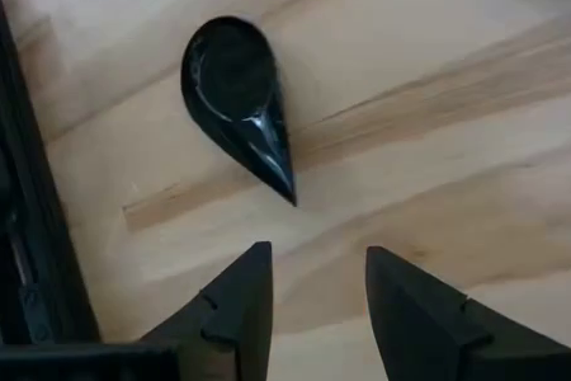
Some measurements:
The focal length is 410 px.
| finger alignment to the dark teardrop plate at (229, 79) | left 3.6 cm, up 3.9 cm |
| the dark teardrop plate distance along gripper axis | 9.4 cm |
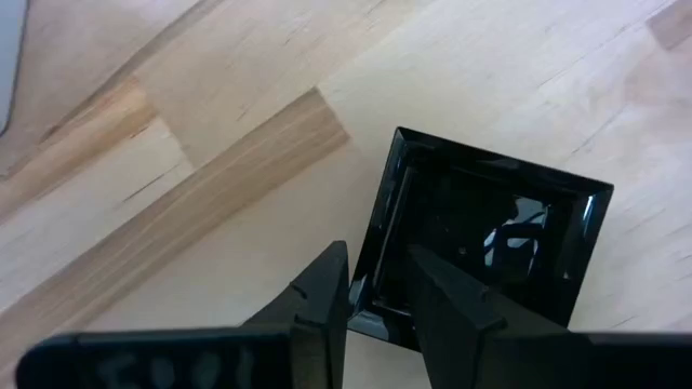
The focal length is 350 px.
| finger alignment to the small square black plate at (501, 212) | right 3.7 cm, up 1.4 cm |
